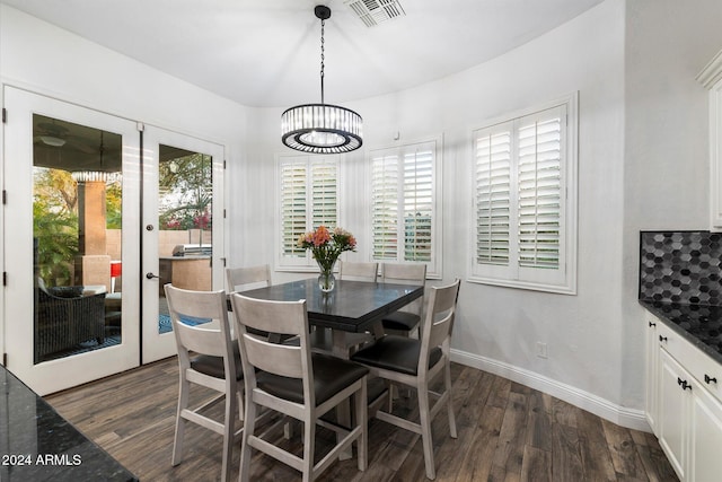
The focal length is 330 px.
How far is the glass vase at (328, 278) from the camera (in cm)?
259.4
